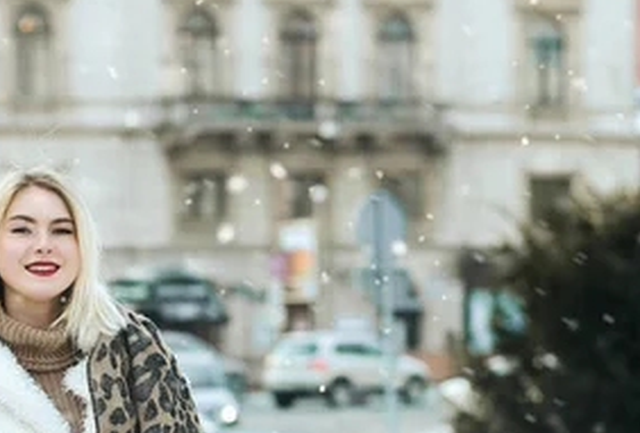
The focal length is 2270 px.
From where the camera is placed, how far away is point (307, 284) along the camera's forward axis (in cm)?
5408

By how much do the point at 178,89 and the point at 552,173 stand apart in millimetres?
9692

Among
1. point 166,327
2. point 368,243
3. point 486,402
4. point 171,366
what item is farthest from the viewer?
point 166,327

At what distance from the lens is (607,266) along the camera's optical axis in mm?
12022

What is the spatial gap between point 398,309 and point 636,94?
40.5 meters

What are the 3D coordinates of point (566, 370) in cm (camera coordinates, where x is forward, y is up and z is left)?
(1198, -82, -131)

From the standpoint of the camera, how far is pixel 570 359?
12023 millimetres

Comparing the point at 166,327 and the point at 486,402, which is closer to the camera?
the point at 486,402

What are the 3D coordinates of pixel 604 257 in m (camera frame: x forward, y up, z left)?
(12.02, -0.22, -1.51)

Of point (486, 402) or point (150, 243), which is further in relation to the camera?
point (150, 243)

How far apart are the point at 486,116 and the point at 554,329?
148 ft

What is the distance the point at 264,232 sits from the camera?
55.4 m

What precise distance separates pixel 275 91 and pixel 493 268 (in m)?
44.8

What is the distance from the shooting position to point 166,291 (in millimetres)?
50853

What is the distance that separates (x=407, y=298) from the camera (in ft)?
63.6

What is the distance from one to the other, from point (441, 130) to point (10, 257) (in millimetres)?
51921

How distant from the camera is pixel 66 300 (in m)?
4.17

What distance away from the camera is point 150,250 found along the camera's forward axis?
55.2 metres

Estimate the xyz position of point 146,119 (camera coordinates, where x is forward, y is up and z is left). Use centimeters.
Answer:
(5578, 239, 426)

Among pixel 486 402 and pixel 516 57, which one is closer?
pixel 486 402

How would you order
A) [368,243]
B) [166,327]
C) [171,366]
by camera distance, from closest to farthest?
[171,366], [368,243], [166,327]

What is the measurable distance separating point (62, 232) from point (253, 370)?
48.6 m

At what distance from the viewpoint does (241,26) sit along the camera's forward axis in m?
56.1
